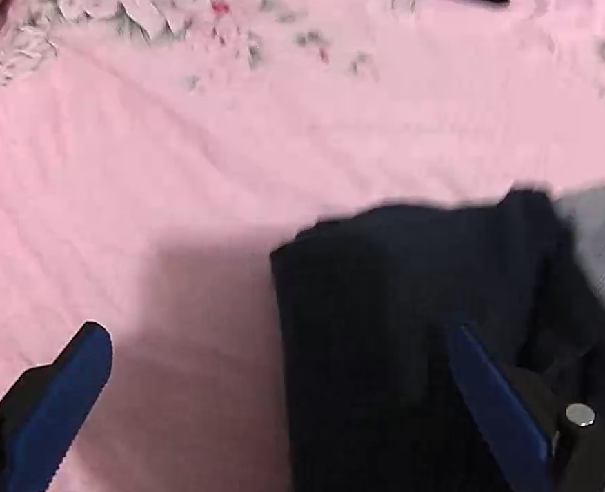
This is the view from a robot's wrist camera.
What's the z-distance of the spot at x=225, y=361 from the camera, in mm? 174 mm
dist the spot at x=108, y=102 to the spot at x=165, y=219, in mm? 94 mm
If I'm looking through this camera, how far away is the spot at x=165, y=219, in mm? 203 mm
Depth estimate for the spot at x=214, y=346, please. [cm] 18 cm
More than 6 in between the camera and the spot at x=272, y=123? Yes
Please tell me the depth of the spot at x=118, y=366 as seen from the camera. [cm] 17 cm
